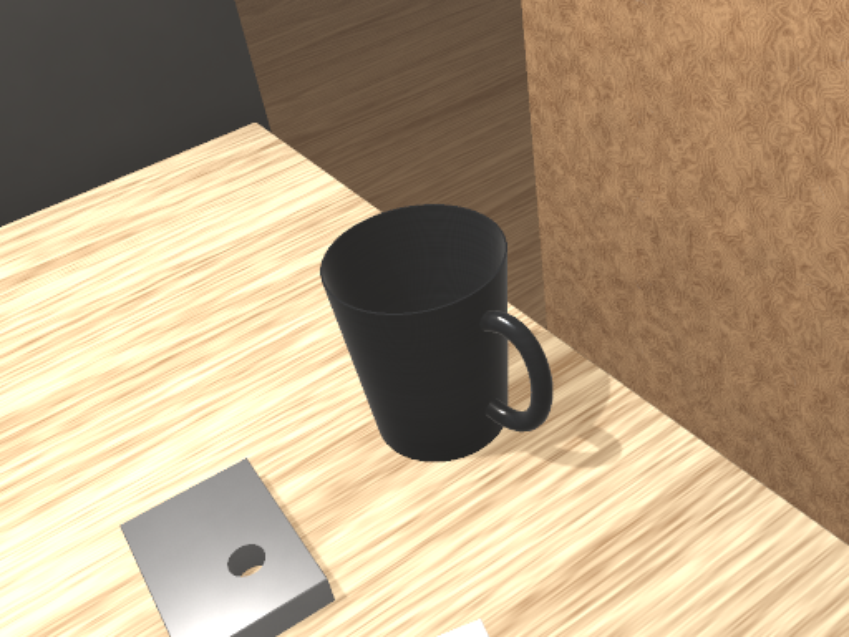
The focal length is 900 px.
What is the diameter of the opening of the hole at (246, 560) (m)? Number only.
0.02

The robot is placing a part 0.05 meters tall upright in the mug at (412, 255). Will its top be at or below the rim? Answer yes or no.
yes

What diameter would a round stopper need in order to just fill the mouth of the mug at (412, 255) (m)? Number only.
0.09

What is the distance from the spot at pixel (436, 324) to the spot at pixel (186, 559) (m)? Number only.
0.16

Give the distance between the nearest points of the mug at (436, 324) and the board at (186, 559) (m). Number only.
0.06

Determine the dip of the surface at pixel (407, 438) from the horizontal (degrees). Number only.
85

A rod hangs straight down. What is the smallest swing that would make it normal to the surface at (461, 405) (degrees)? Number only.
85

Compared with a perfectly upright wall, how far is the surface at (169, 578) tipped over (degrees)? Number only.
90

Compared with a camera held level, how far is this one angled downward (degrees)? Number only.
38

